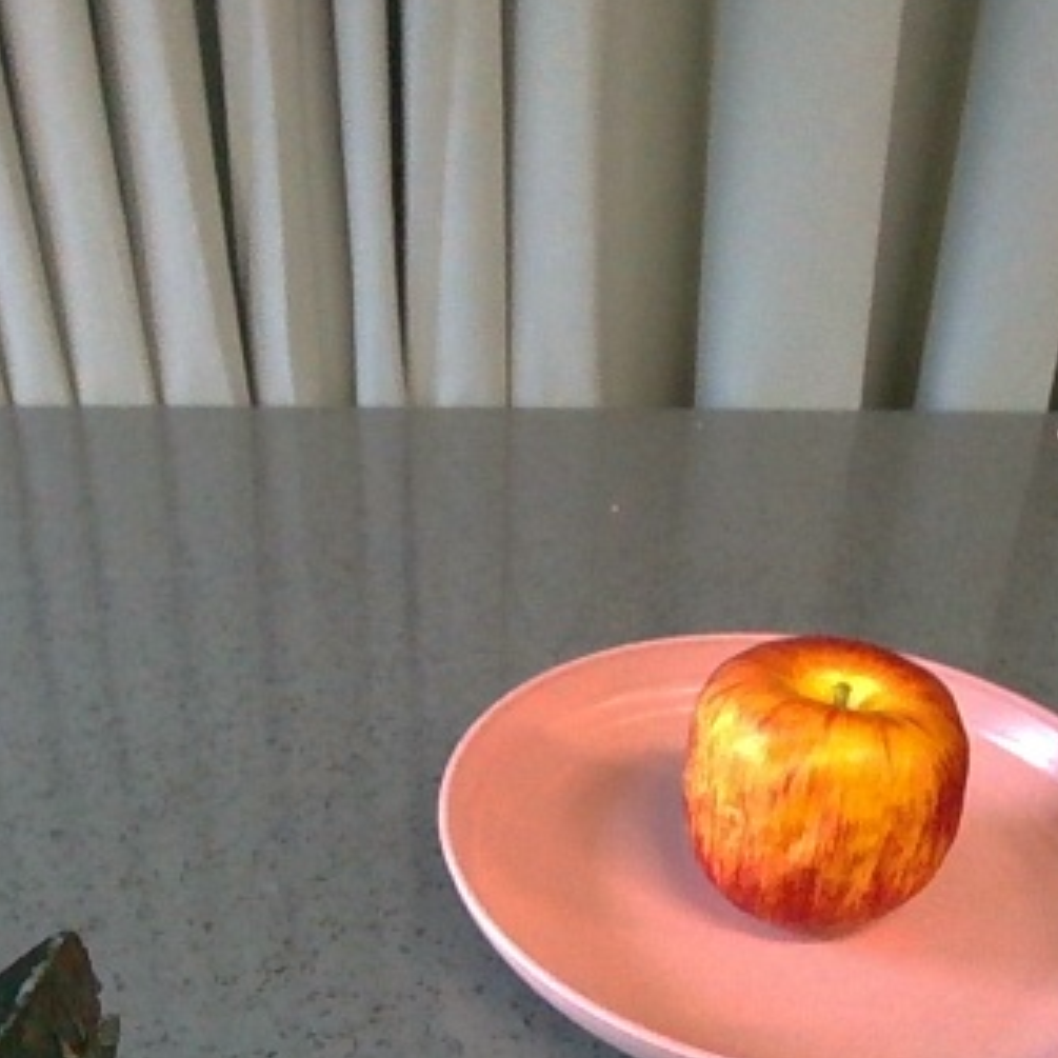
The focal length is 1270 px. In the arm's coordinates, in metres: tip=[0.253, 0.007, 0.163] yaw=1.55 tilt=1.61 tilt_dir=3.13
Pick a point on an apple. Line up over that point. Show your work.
Apple: at (822, 784)
Where the gripper would land: below the picture
Offset right in the picture ≈ 0.069 m
Offset up in the picture ≈ 0.165 m
Picture right, in the arm's axes = (cos(yaw), sin(yaw)) = (cos(1.55), sin(1.55)) = (0.021, 1.000)
Picture up, in the arm's axes = (-sin(yaw), cos(yaw)) = (-1.000, 0.021)
Move = offset right × picture right + offset up × picture up = 0.069 × (0.021, 1.000) + 0.165 × (-1.000, 0.021) = (-0.164, 0.072) m
Goal = tip + move = (0.253, 0.007) + (-0.164, 0.072) = (0.089, 0.079) m
Length of the move = √((-0.164)² + 0.072²) = 0.179 m
Lined up already (within 0.02 m)? 0.179 ≥ 0.02, so no
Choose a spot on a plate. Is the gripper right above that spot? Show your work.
Plate: at (585, 889)
Where the gripper would land: below the picture
Offset right in the picture ≈ 0.019 m
Offset up in the picture ≈ 0.195 m
Picture right, in the arm's axes = (cos(yaw), sin(yaw)) = (cos(1.55), sin(1.55)) = (0.021, 1.000)
Picture up, in the arm's axes = (-sin(yaw), cos(yaw)) = (-1.000, 0.021)
Move = offset right × picture right + offset up × picture up = 0.019 × (0.021, 1.000) + 0.195 × (-1.000, 0.021) = (-0.195, 0.023) m
Goal = tip + move = (0.253, 0.007) + (-0.195, 0.023) = (0.058, 0.030) m
Length of the move = √((-0.195)² + 0.023²) = 0.196 m
Lined up (within 0.02 m)? 0.196 ≥ 0.02, so no
